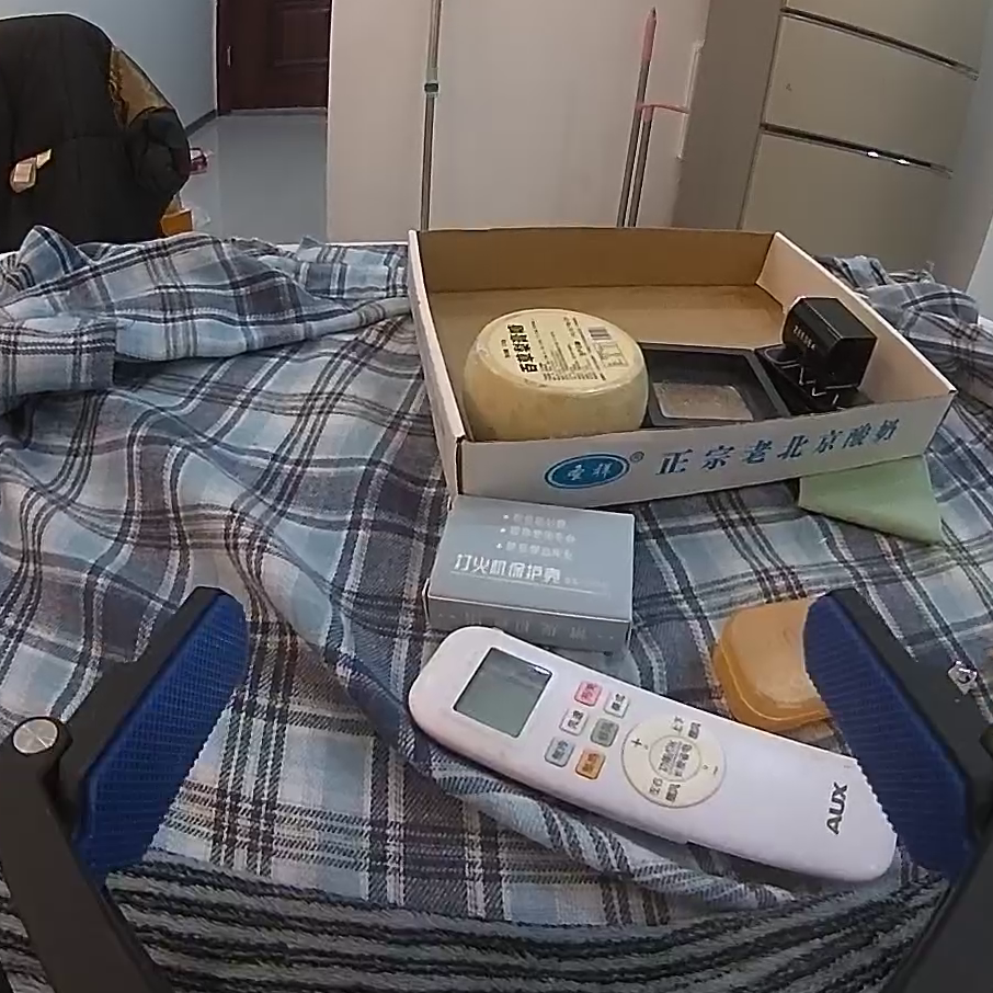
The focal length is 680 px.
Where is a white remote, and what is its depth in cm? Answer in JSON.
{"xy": [639, 758], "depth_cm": 16.0}
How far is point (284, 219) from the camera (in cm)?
238.2
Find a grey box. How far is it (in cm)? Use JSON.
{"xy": [541, 575], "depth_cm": 20.6}
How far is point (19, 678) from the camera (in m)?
0.157
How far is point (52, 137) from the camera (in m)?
1.043
